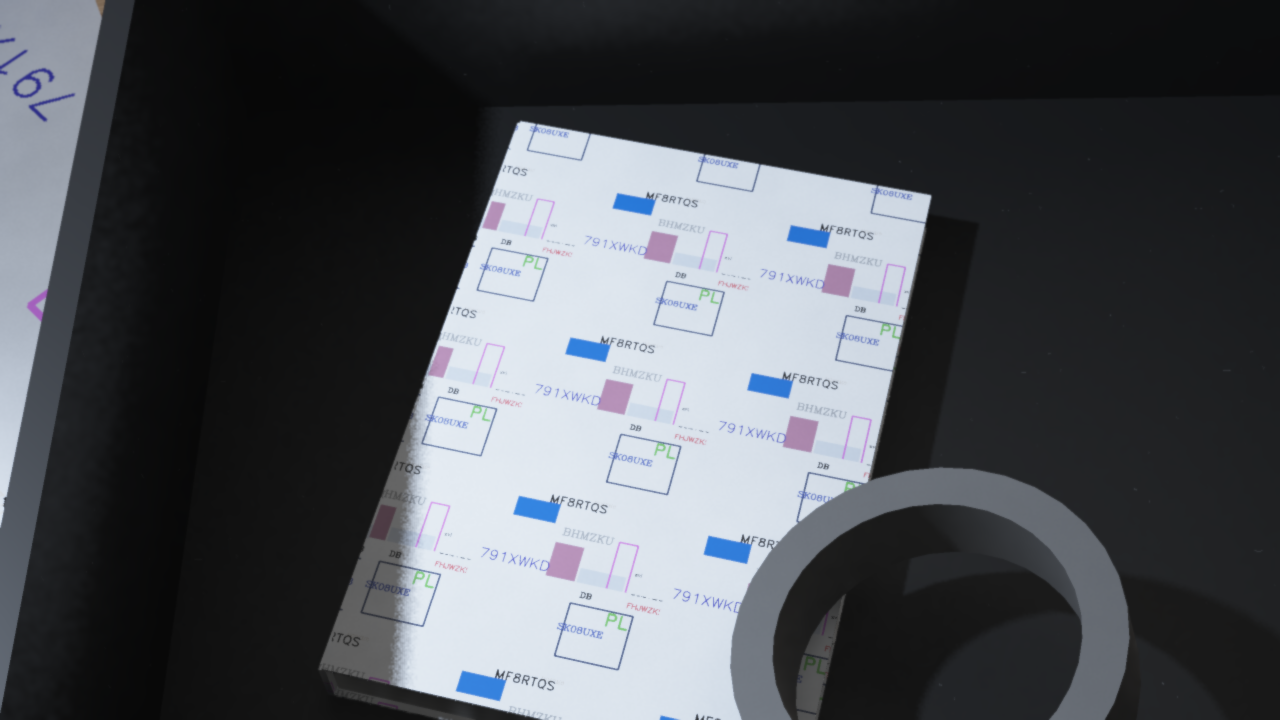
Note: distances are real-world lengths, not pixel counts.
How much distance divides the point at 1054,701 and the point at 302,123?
29.9 cm

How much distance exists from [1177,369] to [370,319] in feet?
0.79

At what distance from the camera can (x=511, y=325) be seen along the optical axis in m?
0.59

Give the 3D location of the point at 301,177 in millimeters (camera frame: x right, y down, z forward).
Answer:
(-107, -58, 646)

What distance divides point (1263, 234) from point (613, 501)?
222mm

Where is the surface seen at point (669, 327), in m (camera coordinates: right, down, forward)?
(0.009, -0.009, 0.590)

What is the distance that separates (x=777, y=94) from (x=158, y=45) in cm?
20.1

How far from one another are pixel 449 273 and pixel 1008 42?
18.7 centimetres

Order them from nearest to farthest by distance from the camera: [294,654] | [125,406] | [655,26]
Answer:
[125,406] → [294,654] → [655,26]

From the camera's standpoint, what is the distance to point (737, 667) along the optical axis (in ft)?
1.66

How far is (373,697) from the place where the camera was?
548 mm

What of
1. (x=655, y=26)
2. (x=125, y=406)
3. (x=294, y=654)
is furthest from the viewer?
(x=655, y=26)

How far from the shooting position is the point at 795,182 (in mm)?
617

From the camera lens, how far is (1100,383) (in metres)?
0.60

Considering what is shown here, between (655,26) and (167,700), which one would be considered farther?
(655,26)

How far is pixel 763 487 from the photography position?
1.840 ft

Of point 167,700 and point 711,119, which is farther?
point 711,119

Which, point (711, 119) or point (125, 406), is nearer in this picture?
point (125, 406)

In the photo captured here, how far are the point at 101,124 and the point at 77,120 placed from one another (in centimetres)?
16.6

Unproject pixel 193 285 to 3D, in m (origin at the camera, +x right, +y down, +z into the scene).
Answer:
(-0.129, -0.022, 0.590)

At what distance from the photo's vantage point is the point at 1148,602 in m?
0.56

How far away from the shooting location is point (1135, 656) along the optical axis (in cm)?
49.0

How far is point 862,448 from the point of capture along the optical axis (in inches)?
22.30
